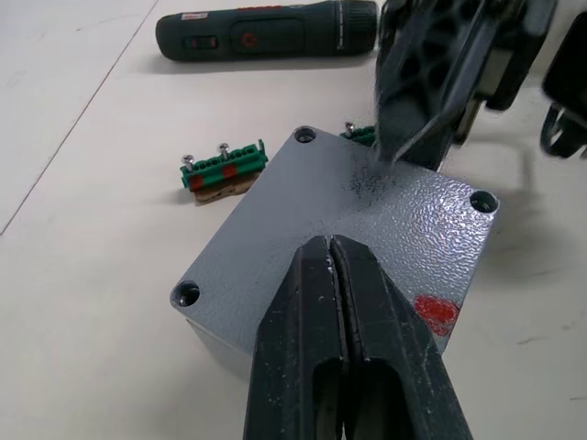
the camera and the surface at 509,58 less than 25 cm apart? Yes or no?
yes
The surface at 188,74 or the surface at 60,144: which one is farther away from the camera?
the surface at 188,74
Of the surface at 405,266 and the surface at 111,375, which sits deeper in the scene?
the surface at 111,375
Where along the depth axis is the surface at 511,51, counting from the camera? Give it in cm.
11.3 cm
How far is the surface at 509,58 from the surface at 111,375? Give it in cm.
18.2 cm
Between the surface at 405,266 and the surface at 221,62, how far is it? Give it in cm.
24.5 cm
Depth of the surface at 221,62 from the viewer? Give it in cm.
28.4 cm
